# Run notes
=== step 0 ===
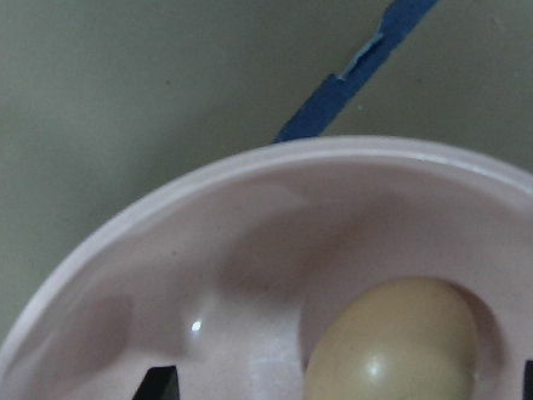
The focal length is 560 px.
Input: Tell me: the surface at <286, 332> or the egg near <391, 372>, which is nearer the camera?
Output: the egg near <391, 372>
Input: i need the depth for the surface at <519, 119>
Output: 170 mm
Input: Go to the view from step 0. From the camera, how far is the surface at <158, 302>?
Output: 162 mm
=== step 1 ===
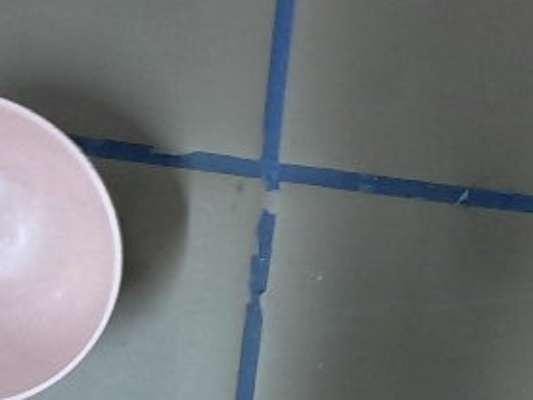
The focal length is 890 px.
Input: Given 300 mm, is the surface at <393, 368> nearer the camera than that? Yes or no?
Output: no
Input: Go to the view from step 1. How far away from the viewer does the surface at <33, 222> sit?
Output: 498 mm
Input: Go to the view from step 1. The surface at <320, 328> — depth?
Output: 497 mm
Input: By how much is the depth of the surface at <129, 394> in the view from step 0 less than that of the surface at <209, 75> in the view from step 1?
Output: 326 mm
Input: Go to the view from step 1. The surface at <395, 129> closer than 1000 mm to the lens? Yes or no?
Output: yes
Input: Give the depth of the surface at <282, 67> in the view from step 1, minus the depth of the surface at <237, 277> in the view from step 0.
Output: 317 mm
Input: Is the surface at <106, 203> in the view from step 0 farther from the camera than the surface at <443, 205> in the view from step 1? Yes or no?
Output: no
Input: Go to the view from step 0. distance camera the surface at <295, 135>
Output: 171 mm
